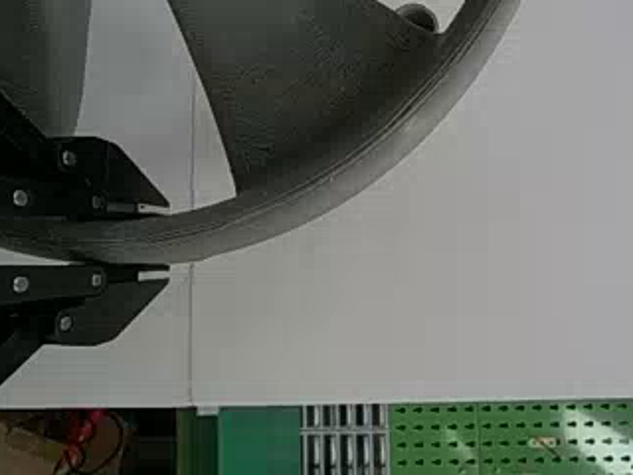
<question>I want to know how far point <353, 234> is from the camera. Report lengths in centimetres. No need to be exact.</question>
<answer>40 centimetres</answer>
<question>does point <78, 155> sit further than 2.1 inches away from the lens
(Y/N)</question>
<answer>Y</answer>
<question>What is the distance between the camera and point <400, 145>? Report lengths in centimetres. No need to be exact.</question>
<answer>12 centimetres</answer>
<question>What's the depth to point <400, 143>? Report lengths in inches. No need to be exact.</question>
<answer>5 inches</answer>
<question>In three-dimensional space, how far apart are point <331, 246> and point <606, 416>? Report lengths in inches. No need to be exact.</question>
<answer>47 inches</answer>
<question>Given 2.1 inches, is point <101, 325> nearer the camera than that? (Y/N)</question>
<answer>N</answer>
